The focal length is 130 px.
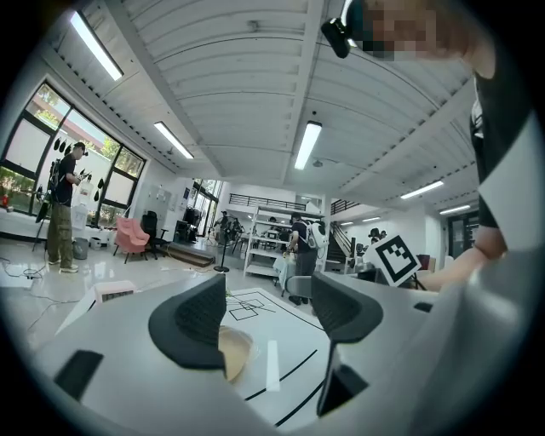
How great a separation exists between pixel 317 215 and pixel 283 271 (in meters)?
1.976

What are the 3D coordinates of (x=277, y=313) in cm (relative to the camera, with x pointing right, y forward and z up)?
(2.6, 45.9, -41.8)

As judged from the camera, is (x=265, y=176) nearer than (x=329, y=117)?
No

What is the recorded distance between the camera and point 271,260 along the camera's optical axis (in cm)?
403.1

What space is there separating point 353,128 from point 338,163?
3.564ft

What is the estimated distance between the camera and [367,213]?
4400 mm

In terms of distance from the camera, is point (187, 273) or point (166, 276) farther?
point (187, 273)

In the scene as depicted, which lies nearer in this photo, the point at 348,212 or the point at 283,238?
the point at 283,238

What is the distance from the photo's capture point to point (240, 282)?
8.282ft

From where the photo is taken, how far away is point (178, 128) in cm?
207.0

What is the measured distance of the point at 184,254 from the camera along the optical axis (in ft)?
10.052

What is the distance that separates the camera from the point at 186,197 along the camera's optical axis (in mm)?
4551

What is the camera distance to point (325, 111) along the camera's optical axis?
149.2 cm

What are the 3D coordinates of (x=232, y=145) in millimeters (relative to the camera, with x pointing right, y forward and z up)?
(-853, 2604, 1552)

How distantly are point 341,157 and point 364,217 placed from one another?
365.1cm

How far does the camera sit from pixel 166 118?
5.793 ft

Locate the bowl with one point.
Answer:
[234,351]

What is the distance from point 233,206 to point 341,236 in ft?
14.649
